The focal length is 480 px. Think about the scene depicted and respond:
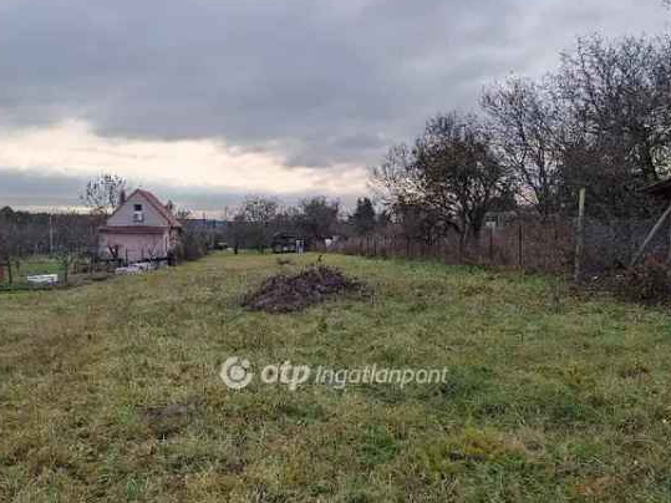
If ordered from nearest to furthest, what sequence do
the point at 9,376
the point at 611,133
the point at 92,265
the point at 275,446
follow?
1. the point at 275,446
2. the point at 9,376
3. the point at 611,133
4. the point at 92,265

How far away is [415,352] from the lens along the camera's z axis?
5076mm

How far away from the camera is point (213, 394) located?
4022 mm

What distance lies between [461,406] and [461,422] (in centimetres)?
32

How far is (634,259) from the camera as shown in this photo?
8403 millimetres

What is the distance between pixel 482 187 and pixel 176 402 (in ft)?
59.6

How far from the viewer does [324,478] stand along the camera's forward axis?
8.77 feet

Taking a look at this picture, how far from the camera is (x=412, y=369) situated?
461 cm

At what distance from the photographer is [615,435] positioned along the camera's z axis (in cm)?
309

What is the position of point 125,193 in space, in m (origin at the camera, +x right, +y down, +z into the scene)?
(-15.67, -4.30, 36.06)

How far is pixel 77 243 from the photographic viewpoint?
30.3 meters

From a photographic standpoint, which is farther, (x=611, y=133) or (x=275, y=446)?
(x=611, y=133)

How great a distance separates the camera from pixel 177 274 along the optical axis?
18.5 metres

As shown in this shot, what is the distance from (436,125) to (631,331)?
17.6m

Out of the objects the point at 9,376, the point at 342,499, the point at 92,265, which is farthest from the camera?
the point at 92,265

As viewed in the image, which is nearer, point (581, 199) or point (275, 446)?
point (275, 446)

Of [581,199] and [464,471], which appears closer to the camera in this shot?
[464,471]

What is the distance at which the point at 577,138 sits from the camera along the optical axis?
52.8 ft

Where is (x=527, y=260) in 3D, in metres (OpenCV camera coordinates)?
(5.11, 0.25, 12.90)

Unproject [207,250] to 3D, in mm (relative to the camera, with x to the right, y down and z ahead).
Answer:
(-10415, -36, 39304)

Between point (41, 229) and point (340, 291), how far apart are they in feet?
105

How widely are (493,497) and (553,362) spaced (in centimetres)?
254

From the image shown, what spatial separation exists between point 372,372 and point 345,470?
1.85 metres
